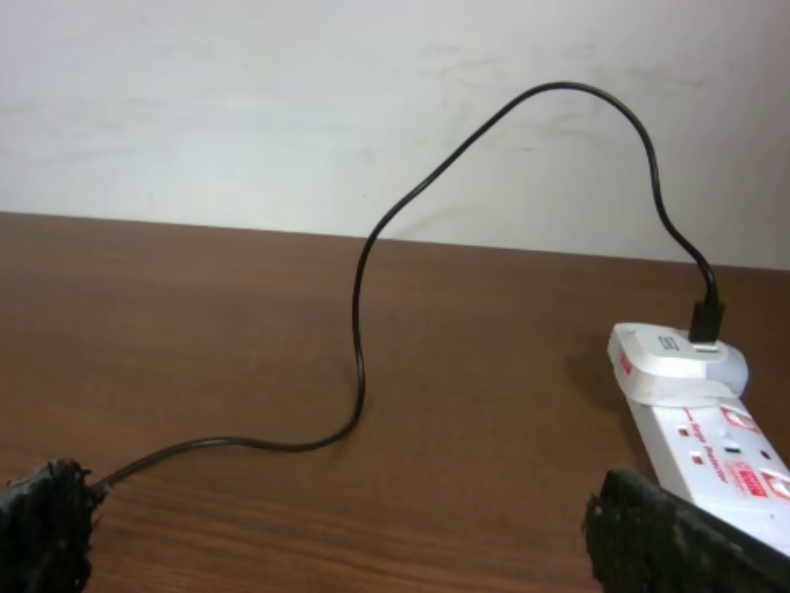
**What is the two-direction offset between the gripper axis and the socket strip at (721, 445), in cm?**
You'd move 21.7 cm right and 13.5 cm down.

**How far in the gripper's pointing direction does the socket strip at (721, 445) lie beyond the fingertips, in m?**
Roughly 0.172 m ahead of the tips.

